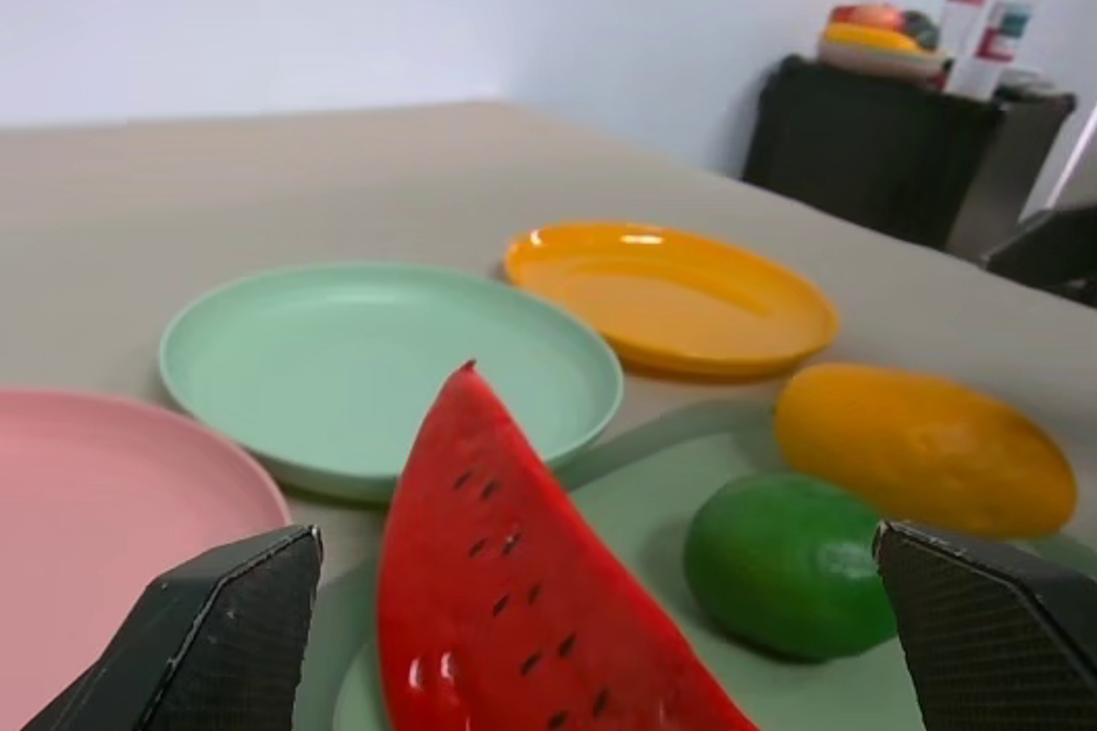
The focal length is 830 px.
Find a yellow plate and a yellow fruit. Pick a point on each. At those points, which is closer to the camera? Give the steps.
Yellow plate: pixel (681, 300), depth: about 50.1 cm
Yellow fruit: pixel (931, 450), depth: about 29.0 cm
Compare the depths: 29.0 < 50.1
Closer: yellow fruit
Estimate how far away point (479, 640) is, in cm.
17.7
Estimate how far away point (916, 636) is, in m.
0.094
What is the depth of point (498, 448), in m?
0.201
